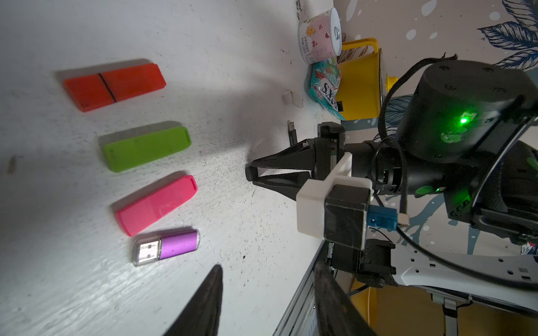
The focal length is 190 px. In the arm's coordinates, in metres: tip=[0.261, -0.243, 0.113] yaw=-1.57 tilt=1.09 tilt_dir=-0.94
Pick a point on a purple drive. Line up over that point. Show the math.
Purple drive: pixel (174, 244)
Where the gripper would land: (168, 241)
Offset right in the image ≈ 0.005 m
Offset up in the image ≈ -0.003 m
Image right, in the arm's axes = (cos(yaw), sin(yaw)) = (cos(-1.57), sin(-1.57)) = (0.001, -1.000)
Image up, in the arm's axes = (-sin(yaw), cos(yaw)) = (1.000, 0.001)
Move = offset right × image right + offset up × image up = 0.005 × (0.001, -1.000) + (-0.003) × (1.000, 0.001) = (-0.003, -0.005) m
Goal = tip + move = (0.261, -0.243) + (-0.003, -0.005) = (0.258, -0.248) m
Length of the move = √((-0.003)² + (-0.005)²) = 0.006 m
Lined up before moving (within 0.02 m)? 0.006 < 0.02, so yes
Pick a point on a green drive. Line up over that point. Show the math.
Green drive: pixel (145, 147)
Where the gripper would land: (168, 241)
Offset right in the image ≈ -0.020 m
Offset up in the image ≈ 0.065 m
Image right, in the arm's axes = (cos(yaw), sin(yaw)) = (cos(-1.57), sin(-1.57)) = (0.001, -1.000)
Image up, in the arm's axes = (-sin(yaw), cos(yaw)) = (1.000, 0.001)
Move = offset right × image right + offset up × image up = -0.020 × (0.001, -1.000) + 0.065 × (1.000, 0.001) = (0.065, 0.020) m
Goal = tip + move = (0.261, -0.243) + (0.065, 0.020) = (0.326, -0.223) m
Length of the move = √(0.065² + 0.020²) = 0.068 m
Lined up before moving (within 0.02 m)? 0.068 ≥ 0.02, so no
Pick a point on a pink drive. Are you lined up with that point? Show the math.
Pink drive: pixel (157, 203)
Where the gripper would land: (168, 241)
Offset right in the image ≈ -0.010 m
Offset up in the image ≈ 0.028 m
Image right, in the arm's axes = (cos(yaw), sin(yaw)) = (cos(-1.57), sin(-1.57)) = (0.001, -1.000)
Image up, in the arm's axes = (-sin(yaw), cos(yaw)) = (1.000, 0.001)
Move = offset right × image right + offset up × image up = -0.010 × (0.001, -1.000) + 0.028 × (1.000, 0.001) = (0.028, 0.010) m
Goal = tip + move = (0.261, -0.243) + (0.028, 0.010) = (0.289, -0.233) m
Length of the move = √(0.028² + 0.010²) = 0.030 m
Lined up (within 0.02 m)? 0.030 ≥ 0.02, so no
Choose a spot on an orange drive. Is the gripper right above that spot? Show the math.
Orange drive: pixel (115, 87)
Where the gripper would land: (168, 241)
Offset right in the image ≈ -0.040 m
Offset up in the image ≈ 0.097 m
Image right, in the arm's axes = (cos(yaw), sin(yaw)) = (cos(-1.57), sin(-1.57)) = (0.001, -1.000)
Image up, in the arm's axes = (-sin(yaw), cos(yaw)) = (1.000, 0.001)
Move = offset right × image right + offset up × image up = -0.040 × (0.001, -1.000) + 0.097 × (1.000, 0.001) = (0.097, 0.040) m
Goal = tip + move = (0.261, -0.243) + (0.097, 0.040) = (0.358, -0.203) m
Length of the move = √(0.097² + 0.040²) = 0.105 m
Lined up (within 0.02 m)? 0.105 ≥ 0.02, so no
